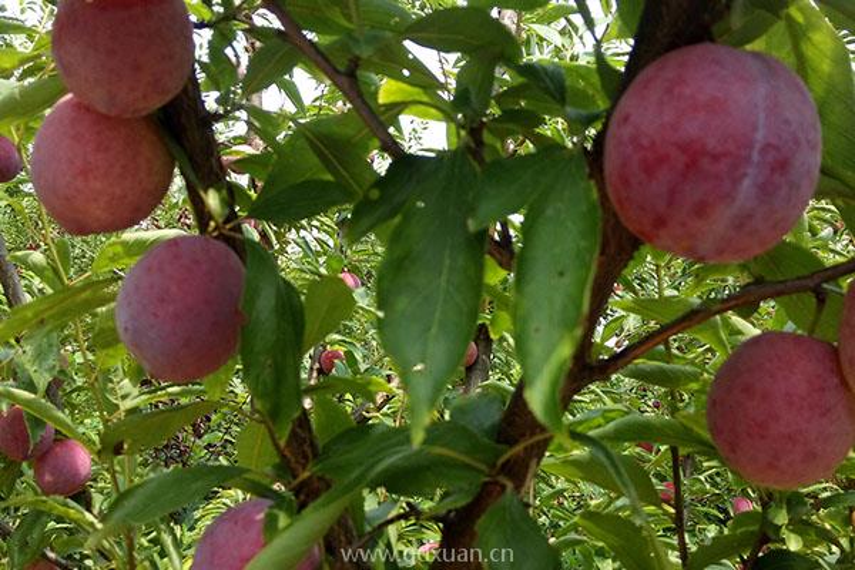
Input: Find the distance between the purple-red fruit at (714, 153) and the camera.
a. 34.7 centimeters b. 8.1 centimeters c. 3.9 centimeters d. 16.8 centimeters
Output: a.
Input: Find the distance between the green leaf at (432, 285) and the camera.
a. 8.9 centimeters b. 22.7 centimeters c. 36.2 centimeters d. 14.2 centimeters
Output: c.
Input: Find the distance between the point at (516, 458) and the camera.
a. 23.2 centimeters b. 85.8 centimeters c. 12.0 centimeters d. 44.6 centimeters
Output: d.
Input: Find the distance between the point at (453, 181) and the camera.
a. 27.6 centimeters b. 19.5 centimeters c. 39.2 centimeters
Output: c.
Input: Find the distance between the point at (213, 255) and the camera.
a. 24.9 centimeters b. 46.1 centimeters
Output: b.
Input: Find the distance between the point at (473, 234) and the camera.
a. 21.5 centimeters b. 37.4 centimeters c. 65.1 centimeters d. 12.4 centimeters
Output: b.
